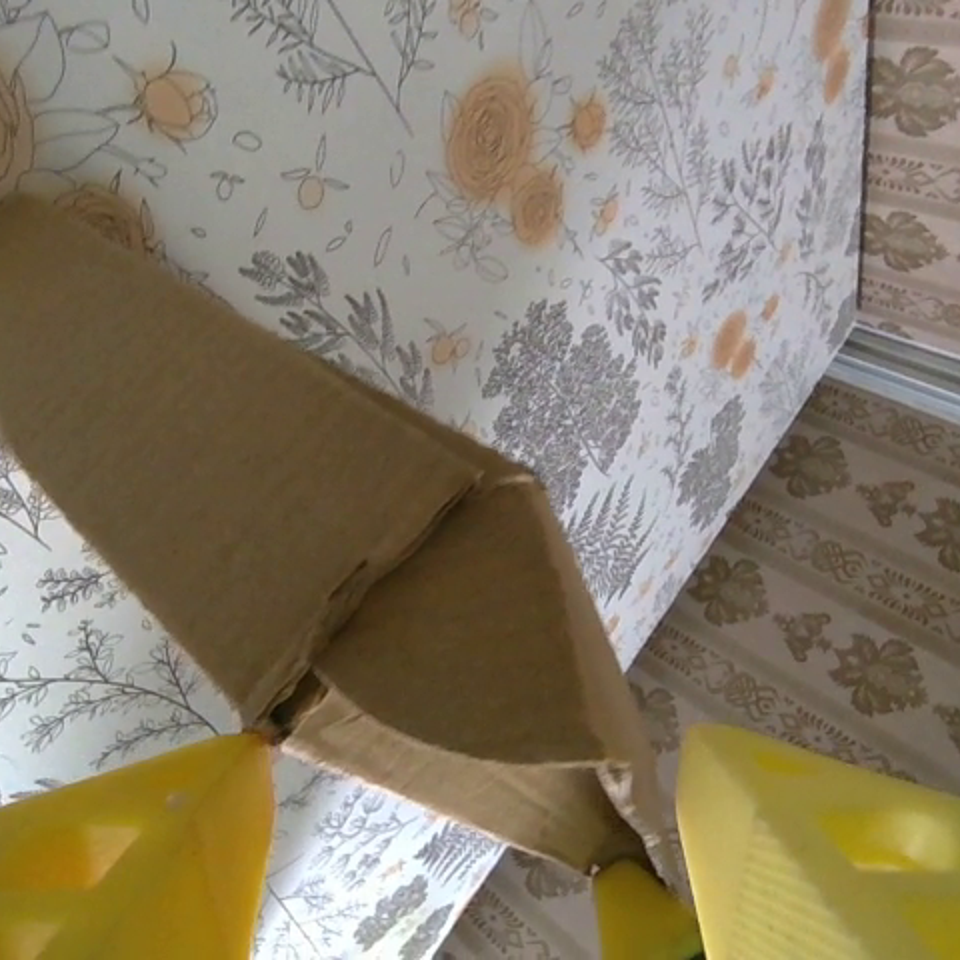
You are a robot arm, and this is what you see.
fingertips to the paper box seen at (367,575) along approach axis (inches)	0.3
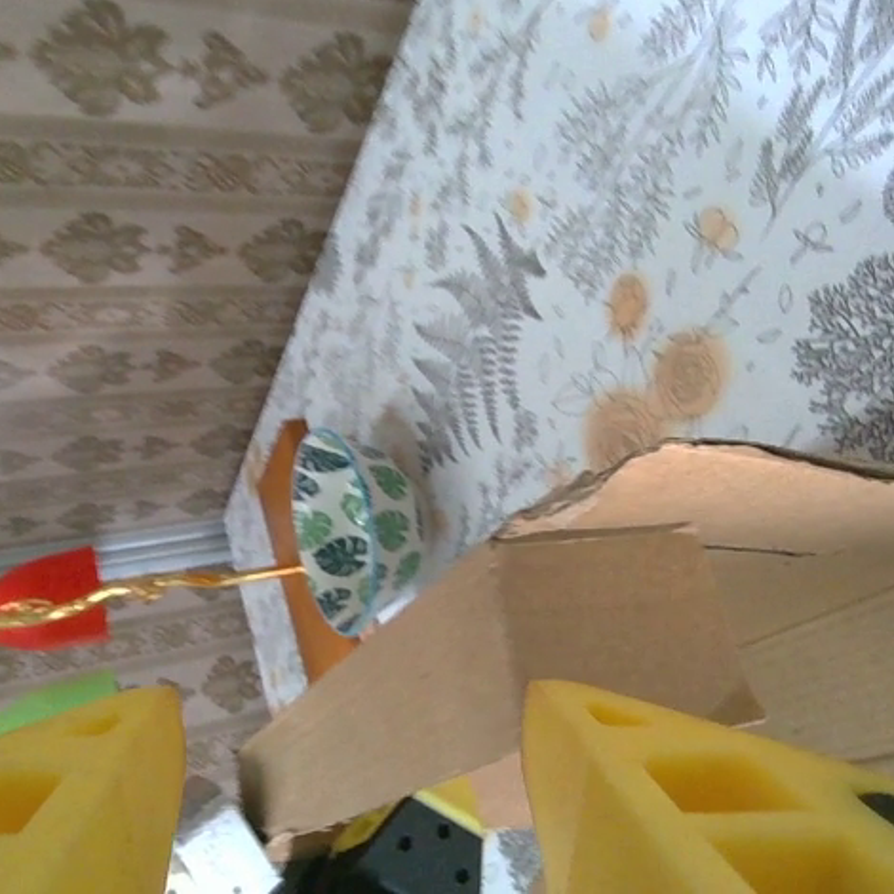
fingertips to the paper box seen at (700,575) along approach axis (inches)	1.8
